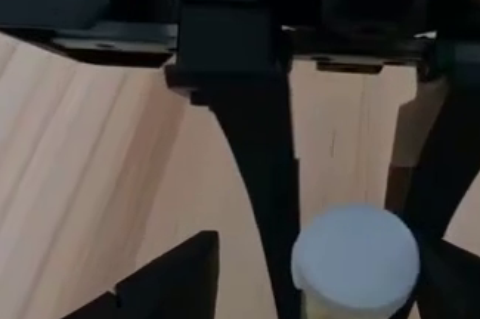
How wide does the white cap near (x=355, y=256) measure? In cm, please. That'd be about 2.7 cm.
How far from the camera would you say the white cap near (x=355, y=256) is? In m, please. It's roughly 0.100 m from the lens.
